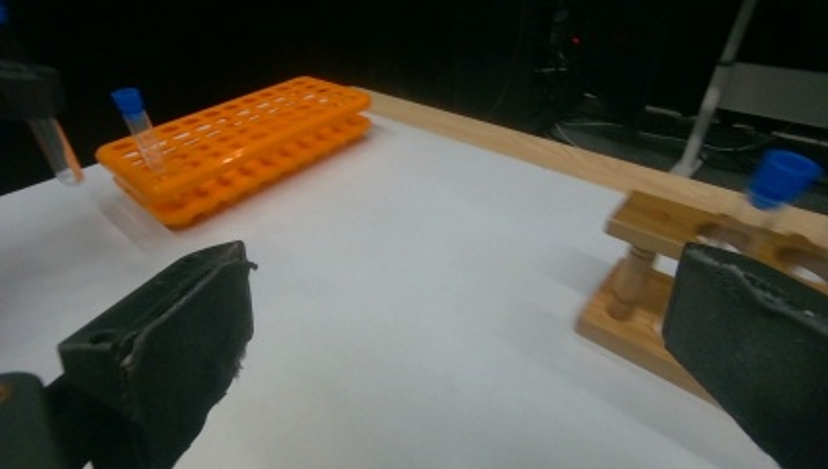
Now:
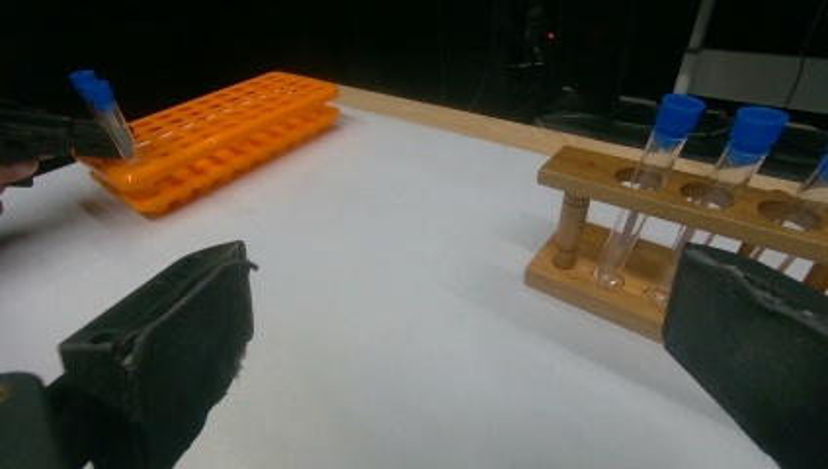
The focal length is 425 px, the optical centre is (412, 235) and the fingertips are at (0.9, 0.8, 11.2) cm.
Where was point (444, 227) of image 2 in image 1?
[483, 259]
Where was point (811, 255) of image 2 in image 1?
out of view
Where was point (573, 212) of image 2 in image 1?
[637, 263]
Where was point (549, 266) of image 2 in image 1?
[605, 316]
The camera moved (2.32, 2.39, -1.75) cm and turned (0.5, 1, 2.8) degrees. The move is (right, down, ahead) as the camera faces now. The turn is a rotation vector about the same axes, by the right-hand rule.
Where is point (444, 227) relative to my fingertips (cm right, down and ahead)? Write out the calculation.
Same point in image 1: (483, 259)
Lens distortion: small
With the camera's turn undone = (483, 259) rotated by (-0.5, -1, -2.8) degrees = (477, 259)
Parallax in x = 477 - 444 = 33 px
Pixels from centre = 477 - 412 = 65 px
Depth = (focal length × move right - pixels from centre × move ahead) / parallax = (425 × 2.32 - 65 × (-1.75)) / 33 = (986 - (-113.75)) / 33 = 1099.75 / 33 = 33.3 cm
Right of the camera = (x - centre x) × depth / focal length = (444 - 412) × 33.3 / 425 = 2.5 cm
Down from the camera = (y - centre y) × depth / focal length = (227 - 235) × 33.3 / 425 = -0.6 cm
Offset = (right, down, depth) - fingertips = (2.5, -0.6, 33.3) - (0.9, 0.8, 11.2) = (1.6, -1.4, 22.1) cm
Between the fingers? no
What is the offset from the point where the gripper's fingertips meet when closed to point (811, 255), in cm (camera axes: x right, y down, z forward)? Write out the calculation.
Same point in image 1: out of view, so can't triangulate
Depth by eye ≈ 16.5 cm
Right of the camera ≈ 15.7 cm
Down from the camera ≈ 0.8 cm
Offset = (right, down, depth) - fingertips = (15.7, 0.8, 16.5) - (0.9, 0.8, 11.2) = (14.8, 0.0, 5.3) cm
Between the fingers? no
